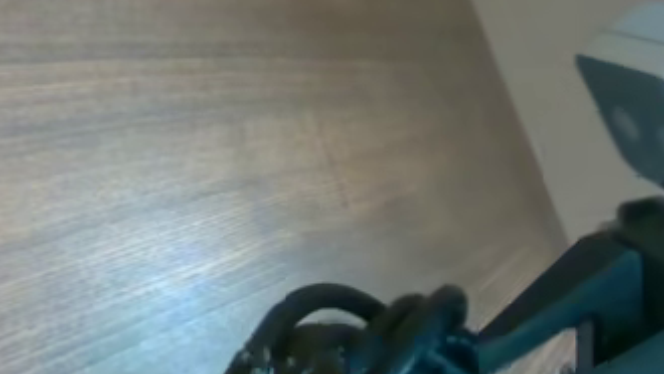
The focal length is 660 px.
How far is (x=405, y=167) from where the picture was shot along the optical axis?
64.7cm

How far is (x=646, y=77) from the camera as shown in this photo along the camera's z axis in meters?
0.146

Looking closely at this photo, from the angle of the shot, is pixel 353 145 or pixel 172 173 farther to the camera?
pixel 353 145

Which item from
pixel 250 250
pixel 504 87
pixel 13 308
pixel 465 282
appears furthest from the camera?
pixel 504 87

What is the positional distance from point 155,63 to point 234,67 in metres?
0.077

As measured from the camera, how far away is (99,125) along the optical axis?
0.381 m

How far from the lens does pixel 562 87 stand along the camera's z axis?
0.893 metres

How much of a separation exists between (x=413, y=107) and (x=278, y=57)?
20.9 centimetres

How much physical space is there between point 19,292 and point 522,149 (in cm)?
73.2

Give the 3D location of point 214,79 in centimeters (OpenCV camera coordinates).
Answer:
(-8.7, -7.9, 47.1)

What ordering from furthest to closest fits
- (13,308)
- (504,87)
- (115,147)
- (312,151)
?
(504,87), (312,151), (115,147), (13,308)

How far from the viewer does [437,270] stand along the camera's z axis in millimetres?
635

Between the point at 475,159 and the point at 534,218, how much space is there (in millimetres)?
142

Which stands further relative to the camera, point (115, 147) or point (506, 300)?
point (506, 300)

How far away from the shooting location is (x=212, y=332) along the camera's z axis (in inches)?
15.89

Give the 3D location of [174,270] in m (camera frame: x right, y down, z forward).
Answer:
(-0.096, 0.050, 0.394)

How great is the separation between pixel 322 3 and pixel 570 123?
43.5 cm

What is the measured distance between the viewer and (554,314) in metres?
0.179

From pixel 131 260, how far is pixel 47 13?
0.156 metres

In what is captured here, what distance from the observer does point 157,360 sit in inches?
14.45

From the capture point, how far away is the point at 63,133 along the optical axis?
0.361 metres

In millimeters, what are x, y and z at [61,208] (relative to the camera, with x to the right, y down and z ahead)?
(-148, 11, 347)

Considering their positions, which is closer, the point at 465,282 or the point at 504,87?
the point at 465,282
